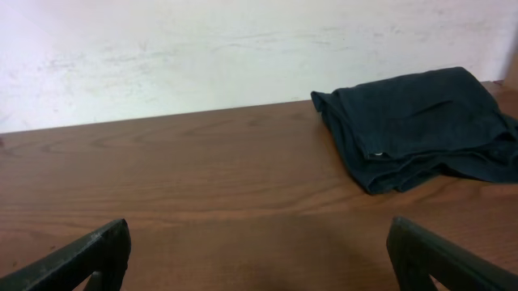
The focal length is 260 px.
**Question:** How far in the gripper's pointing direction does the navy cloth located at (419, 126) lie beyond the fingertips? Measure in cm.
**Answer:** 30.2 cm

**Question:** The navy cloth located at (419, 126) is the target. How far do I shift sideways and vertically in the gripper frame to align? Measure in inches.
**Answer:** Right by 9.7 in / down by 2.7 in

